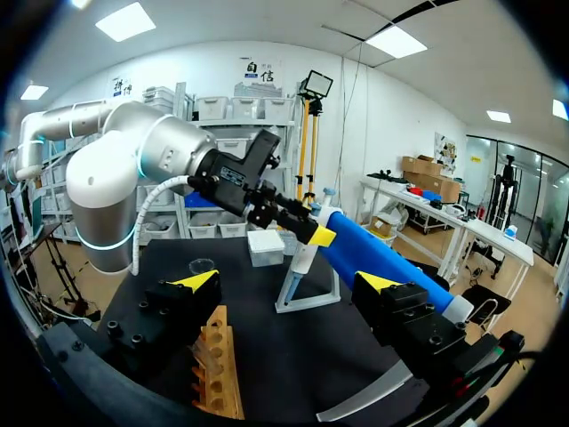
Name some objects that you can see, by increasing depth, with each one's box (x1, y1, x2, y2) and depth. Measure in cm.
1. blue cylinder: [319, 212, 453, 312]; 21.8 cm
2. white storage bin: [247, 230, 284, 267]; 55.9 cm
3. white storage bin: [278, 230, 298, 256]; 67.6 cm
4. white storage bin: [142, 86, 174, 104]; 124.0 cm
5. white storage bin: [145, 100, 173, 114]; 139.9 cm
6. white storage bin: [197, 97, 228, 120]; 146.4 cm
7. metal shelf: [189, 118, 294, 127]; 154.2 cm
8. white storage bin: [232, 97, 261, 118]; 157.5 cm
9. white storage bin: [217, 138, 248, 158]; 157.9 cm
10. white storage bin: [264, 98, 293, 122]; 164.1 cm
11. white storage bin: [146, 186, 174, 205]; 166.0 cm
12. white storage bin: [218, 212, 246, 238]; 184.1 cm
13. white storage bin: [188, 213, 219, 239]; 190.5 cm
14. cardboard box: [404, 172, 461, 203]; 217.2 cm
15. cardboard box: [402, 156, 443, 176]; 251.0 cm

